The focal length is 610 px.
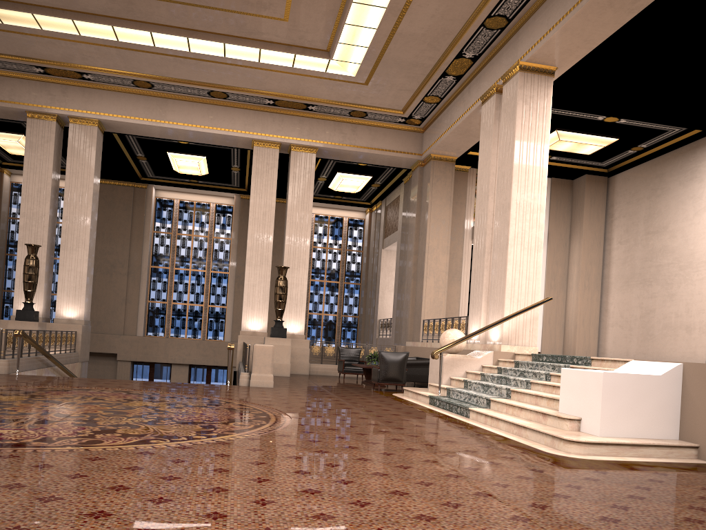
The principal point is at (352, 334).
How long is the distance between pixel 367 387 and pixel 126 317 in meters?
12.8

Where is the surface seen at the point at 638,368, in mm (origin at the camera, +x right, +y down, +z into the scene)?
(3210, 383, 6840)

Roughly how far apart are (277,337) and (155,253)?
1007 cm

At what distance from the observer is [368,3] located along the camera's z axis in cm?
1138

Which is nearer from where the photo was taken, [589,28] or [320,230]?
[589,28]

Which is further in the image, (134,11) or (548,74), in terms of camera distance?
(134,11)

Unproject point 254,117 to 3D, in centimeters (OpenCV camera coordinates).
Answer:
(-268, -592, 1657)

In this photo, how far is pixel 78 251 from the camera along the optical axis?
15.9 m

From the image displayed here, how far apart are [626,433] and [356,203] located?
18.9 m

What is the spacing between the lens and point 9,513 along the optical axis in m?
2.96

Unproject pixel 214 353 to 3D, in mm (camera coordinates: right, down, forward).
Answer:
(-5174, 706, 22736)

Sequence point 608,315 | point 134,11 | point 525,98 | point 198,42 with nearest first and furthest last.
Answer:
point 525,98, point 134,11, point 198,42, point 608,315

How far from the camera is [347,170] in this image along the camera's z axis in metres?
19.7

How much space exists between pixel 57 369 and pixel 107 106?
7.07m

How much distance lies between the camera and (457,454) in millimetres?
5480

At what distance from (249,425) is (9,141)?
16398mm

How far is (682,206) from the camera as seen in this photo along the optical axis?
49.0ft

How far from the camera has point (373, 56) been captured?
44.2ft

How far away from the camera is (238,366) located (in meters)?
16.3

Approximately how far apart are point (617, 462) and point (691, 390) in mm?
1357

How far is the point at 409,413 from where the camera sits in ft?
28.2

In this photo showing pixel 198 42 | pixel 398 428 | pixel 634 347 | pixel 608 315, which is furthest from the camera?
pixel 608 315

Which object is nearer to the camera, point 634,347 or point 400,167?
point 634,347
